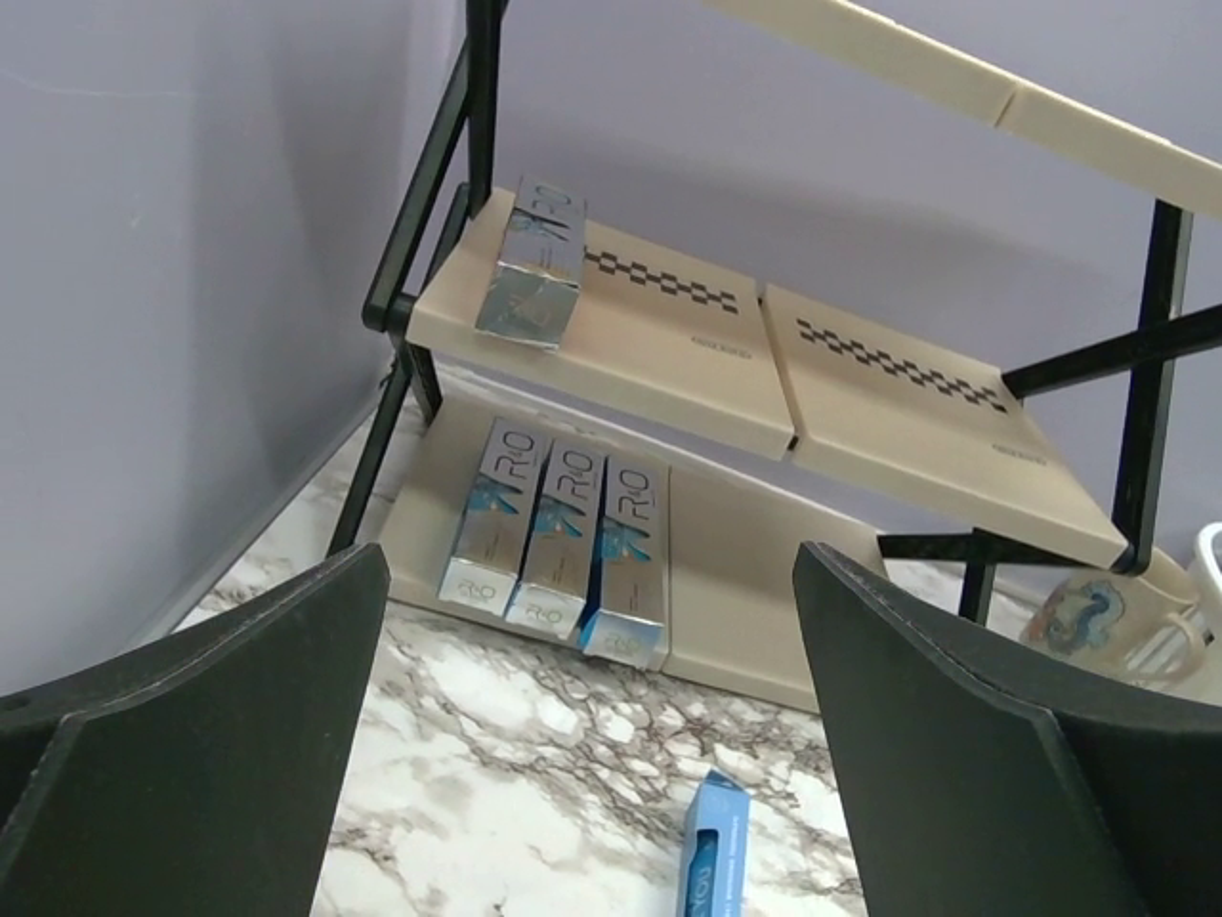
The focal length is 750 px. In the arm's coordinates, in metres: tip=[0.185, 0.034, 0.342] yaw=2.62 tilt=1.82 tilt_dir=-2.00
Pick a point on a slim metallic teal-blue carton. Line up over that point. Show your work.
Slim metallic teal-blue carton: pixel (715, 845)
Spot straight below the gripper: below the picture
Error right in the picture: about 0.170 m
Error up in the picture: about 0.120 m
Picture right, in the arm's axes = (cos(yaw), sin(yaw)) = (cos(2.62), sin(2.62)) = (-0.867, 0.498)
Picture up, in the arm's axes = (-sin(yaw), cos(yaw)) = (-0.498, -0.867)
Move = error right * picture right + error up * picture up = 0.170 * (-0.867, 0.498) + 0.120 * (-0.498, -0.867) = (-0.207, -0.019) m
Goal = tip + move = (0.185, 0.034) + (-0.207, -0.019) = (-0.022, 0.015) m
Distance to move = sqrt((-0.207)^2 + (-0.019)^2) = 0.208 m
Already lined up (within 0.02 m)? 0.208 >= 0.02, so no
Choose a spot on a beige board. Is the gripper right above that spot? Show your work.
Beige board: pixel (663, 344)
Spot straight below the gripper: below the picture
Error right in the picture: about 0.070 m
Error up in the picture: about 0.328 m
Picture right, in the arm's axes = (cos(yaw), sin(yaw)) = (cos(2.62), sin(2.62)) = (-0.867, 0.498)
Picture up, in the arm's axes = (-sin(yaw), cos(yaw)) = (-0.498, -0.867)
Move = error right * picture right + error up * picture up = 0.070 * (-0.867, 0.498) + 0.328 * (-0.498, -0.867) = (-0.224, -0.250) m
Goal = tip + move = (0.185, 0.034) + (-0.224, -0.250) = (-0.039, -0.216) m
Distance to move = sqrt((-0.224)^2 + (-0.250)^2) = 0.336 m
Lined up (within 0.02 m)? 0.336 >= 0.02, so no
